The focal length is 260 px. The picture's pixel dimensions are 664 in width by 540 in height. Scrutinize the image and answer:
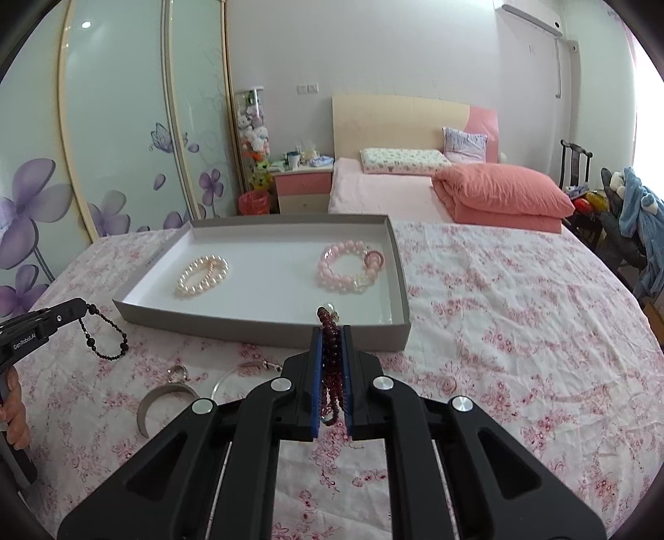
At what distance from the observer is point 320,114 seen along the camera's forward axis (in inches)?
73.92

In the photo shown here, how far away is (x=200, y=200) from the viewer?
155.7cm

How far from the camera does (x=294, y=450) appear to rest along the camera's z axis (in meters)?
0.142

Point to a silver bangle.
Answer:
(232, 376)

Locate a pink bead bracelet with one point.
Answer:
[348,266]

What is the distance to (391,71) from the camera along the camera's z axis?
160.4 cm

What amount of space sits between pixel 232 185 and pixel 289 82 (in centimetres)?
103.6

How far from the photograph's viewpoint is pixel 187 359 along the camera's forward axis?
20.4 centimetres

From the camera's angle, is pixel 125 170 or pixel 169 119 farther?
pixel 169 119

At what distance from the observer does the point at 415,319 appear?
236 millimetres

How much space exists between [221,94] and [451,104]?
1924 mm

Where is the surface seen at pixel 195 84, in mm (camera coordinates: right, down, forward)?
(-947, -1286, 1241)

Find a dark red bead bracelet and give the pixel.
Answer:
(332,353)

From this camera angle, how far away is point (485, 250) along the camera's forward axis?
1.077 feet

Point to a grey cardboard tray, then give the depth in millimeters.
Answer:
[265,328], 199 millimeters

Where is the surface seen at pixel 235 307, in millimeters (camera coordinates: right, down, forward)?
(-104, 40, 261)

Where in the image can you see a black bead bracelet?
(106, 334)

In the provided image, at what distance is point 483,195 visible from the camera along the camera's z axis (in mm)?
928

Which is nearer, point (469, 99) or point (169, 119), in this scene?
point (169, 119)

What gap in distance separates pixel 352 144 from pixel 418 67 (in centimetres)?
94.3

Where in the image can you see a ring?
(178, 371)

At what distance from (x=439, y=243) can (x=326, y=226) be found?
16.7 cm

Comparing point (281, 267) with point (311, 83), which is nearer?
point (281, 267)
